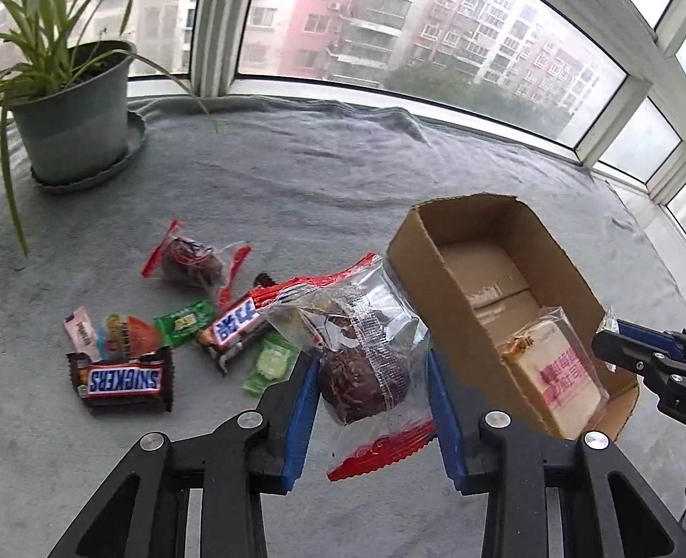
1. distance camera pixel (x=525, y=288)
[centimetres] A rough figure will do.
34 centimetres
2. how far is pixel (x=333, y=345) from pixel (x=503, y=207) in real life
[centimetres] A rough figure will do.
31 centimetres
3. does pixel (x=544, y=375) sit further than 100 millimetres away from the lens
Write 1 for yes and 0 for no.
1
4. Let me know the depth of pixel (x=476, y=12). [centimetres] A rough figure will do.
38 centimetres
